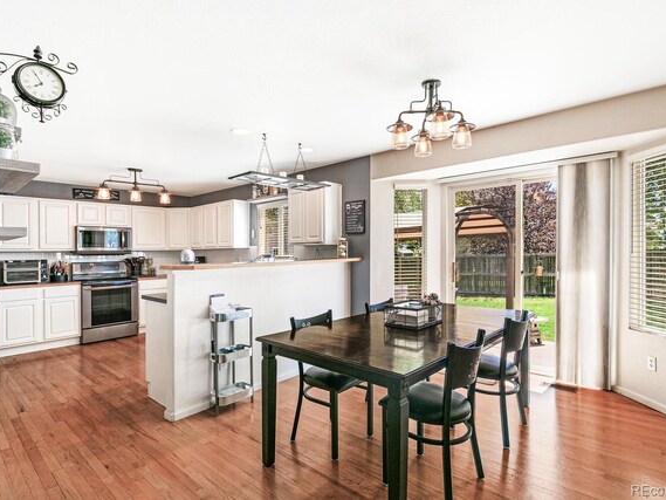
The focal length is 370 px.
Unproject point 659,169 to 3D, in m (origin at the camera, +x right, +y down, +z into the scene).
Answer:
(2.76, -0.68, 3.16)

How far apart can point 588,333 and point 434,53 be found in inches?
119

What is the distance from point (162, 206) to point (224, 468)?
19.1 feet

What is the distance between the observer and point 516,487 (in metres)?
2.15

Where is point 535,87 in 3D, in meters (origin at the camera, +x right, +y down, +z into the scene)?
(1.48, -1.19, 2.73)

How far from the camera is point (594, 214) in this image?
3.56 meters

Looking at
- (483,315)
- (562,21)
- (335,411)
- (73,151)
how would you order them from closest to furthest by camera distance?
(562,21) < (335,411) < (483,315) < (73,151)

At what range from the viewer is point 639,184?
3354 mm

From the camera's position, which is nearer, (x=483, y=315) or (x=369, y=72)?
(x=369, y=72)

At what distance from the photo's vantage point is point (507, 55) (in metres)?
2.28

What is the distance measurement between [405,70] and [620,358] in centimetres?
327

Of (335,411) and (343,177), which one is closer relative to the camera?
(335,411)

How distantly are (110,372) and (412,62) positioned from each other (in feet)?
14.3

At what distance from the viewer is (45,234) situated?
5.55 m

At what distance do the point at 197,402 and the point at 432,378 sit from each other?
229 centimetres

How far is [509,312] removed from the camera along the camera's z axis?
3172mm

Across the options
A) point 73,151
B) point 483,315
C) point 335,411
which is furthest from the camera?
point 73,151

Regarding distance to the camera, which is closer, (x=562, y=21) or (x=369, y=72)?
(x=562, y=21)

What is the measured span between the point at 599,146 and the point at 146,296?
422 cm

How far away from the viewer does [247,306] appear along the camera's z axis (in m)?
3.56

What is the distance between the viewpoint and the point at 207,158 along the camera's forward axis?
4.64 metres

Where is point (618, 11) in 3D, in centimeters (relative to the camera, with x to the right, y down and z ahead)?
(143, -120, 188)

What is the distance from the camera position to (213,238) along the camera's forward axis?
662 centimetres
